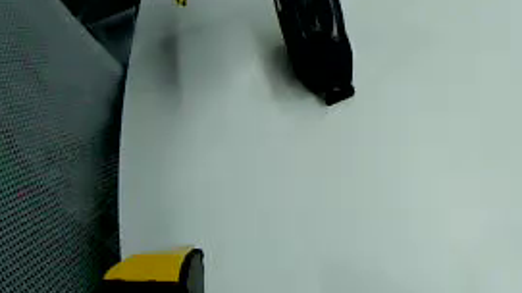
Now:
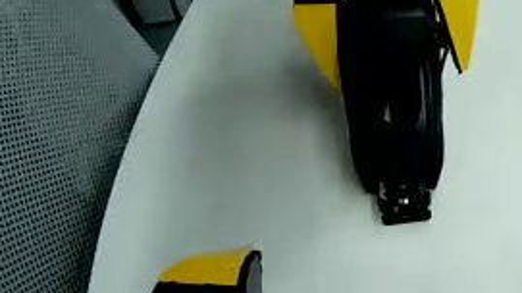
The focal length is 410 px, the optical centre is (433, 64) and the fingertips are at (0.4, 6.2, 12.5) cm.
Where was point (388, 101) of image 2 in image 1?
[316, 16]
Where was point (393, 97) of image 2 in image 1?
[319, 14]
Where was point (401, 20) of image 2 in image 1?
out of view
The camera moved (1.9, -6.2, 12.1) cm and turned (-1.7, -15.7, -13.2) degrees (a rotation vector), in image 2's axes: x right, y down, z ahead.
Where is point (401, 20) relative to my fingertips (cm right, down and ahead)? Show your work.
Same point in image 1: out of view, so can't triangulate
Depth ≈ 17.1 cm
Right of the camera = (x - centre x) × depth / focal length = (401 - 433) × 17.1 / 410 = -1.3 cm
Down from the camera = (y - centre y) × depth / focal length = (20 - 64) × 17.1 / 410 = -1.8 cm
Offset = (right, down, depth) - fingertips = (-1.3, -1.8, 17.1) - (0.4, 6.2, 12.5) = (-1.7, -8.0, 4.6) cm
Is that point where the fingertips would close? no
